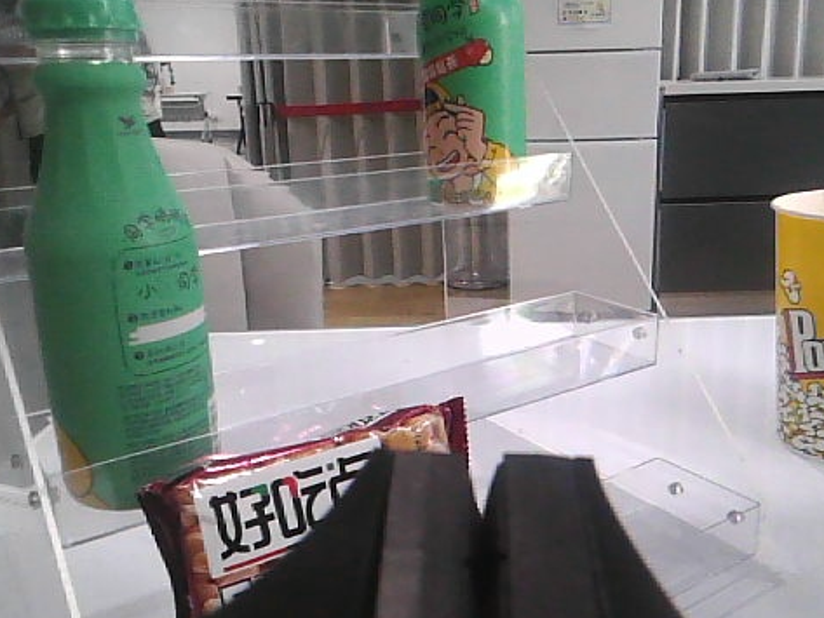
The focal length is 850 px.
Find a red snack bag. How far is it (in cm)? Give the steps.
Location: (225, 519)
Edge pixels: (164, 558), (422, 405)
Size in the image = √((422 − 164)² + (558 − 405)²) = 300 px
Real size ≈ 12.4 cm
Depth = focal length × real size / size in the image = 850 × 12.4 / 300 = 35.1 cm
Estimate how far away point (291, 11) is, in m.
0.505
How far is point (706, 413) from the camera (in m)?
0.694
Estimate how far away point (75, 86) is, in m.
0.320
